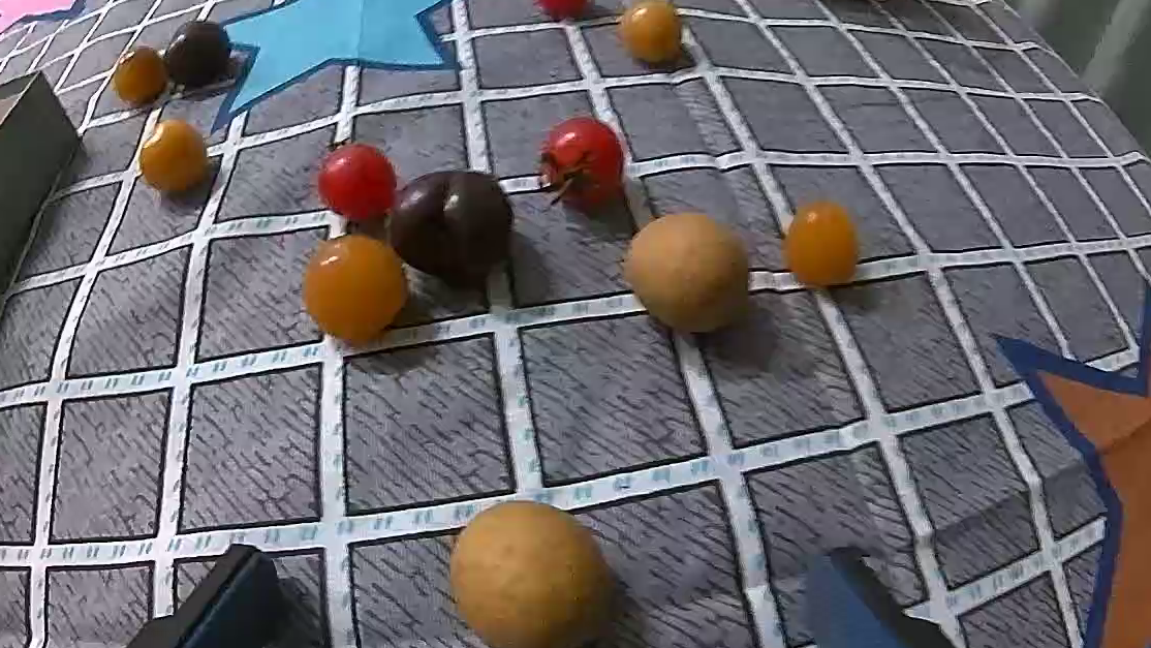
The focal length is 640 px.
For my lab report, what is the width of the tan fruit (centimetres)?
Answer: In reality, the tan fruit is 2.8 cm wide.
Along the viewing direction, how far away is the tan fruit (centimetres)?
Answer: In this image, the depth of the tan fruit is roughly 9.3 cm.
